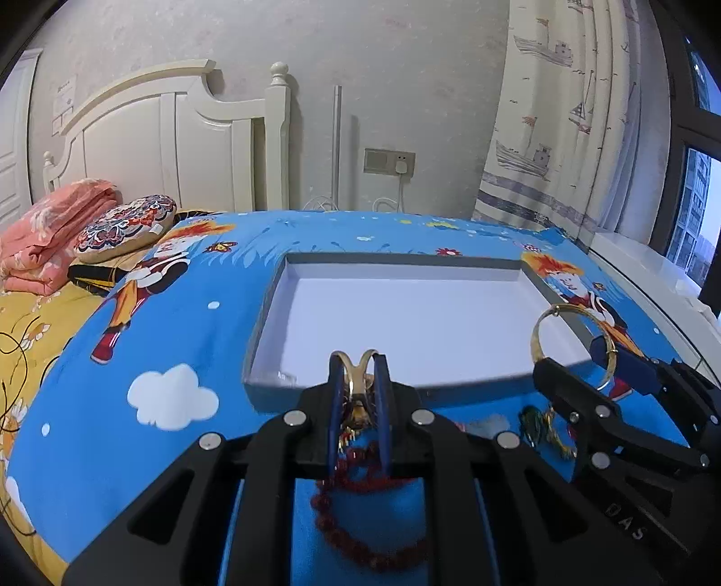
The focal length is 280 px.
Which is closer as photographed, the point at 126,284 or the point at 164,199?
the point at 126,284

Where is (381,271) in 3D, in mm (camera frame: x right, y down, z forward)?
(23, -27, 298)

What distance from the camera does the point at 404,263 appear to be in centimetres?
29.8

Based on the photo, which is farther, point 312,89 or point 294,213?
point 312,89

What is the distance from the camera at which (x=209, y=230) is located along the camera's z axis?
0.402 meters

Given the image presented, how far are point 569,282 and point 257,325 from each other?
436mm

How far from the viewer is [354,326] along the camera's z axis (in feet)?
0.780

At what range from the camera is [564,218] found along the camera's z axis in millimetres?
503

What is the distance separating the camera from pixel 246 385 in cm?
14.6

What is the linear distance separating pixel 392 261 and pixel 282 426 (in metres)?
0.247

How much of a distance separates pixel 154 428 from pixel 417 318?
0.776 ft

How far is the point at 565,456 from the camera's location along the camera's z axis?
129 mm

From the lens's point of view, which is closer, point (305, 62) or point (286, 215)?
point (286, 215)

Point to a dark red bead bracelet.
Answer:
[360,518]

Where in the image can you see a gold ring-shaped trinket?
[355, 383]

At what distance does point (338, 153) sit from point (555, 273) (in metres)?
0.706

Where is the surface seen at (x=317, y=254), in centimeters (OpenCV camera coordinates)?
(-4.3, -4.4, 28.8)

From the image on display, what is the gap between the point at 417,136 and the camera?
32.58 inches

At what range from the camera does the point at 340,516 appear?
11.1 cm
